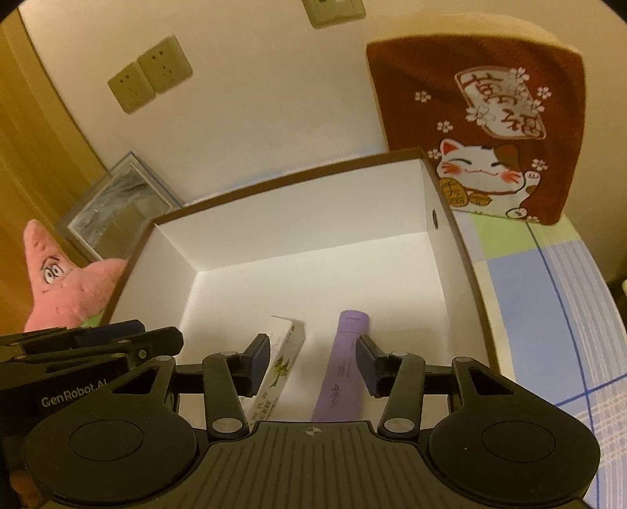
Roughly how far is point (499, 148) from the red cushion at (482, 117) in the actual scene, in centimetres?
4.0 cm
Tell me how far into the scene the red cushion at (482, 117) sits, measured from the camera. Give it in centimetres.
23.4 cm
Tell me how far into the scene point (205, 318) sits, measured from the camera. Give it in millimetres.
373 mm
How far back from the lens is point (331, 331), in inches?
11.9 in
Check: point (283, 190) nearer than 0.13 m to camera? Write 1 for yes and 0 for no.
0
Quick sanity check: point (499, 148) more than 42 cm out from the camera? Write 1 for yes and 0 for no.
0
